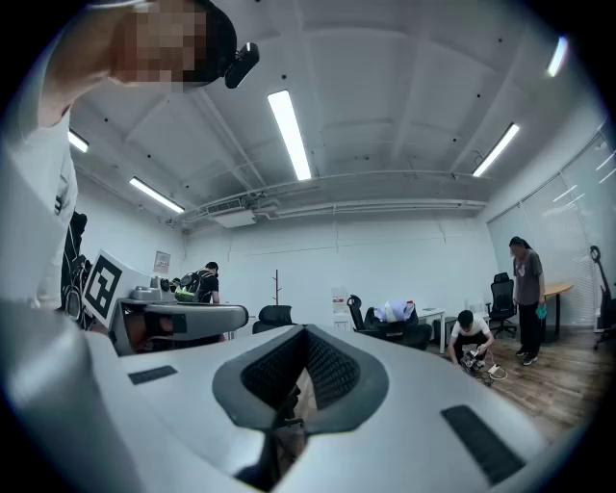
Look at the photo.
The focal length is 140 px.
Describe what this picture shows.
A fisheye view past a gripper shows a white-walled room with several people, some office chairs and a wooden floor.

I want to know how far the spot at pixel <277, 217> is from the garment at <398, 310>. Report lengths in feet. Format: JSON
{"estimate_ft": 9}

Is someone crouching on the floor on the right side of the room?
Yes, someone is.

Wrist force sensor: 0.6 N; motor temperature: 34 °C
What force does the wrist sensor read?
0.6 N

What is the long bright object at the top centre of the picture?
It is a ceiling light.

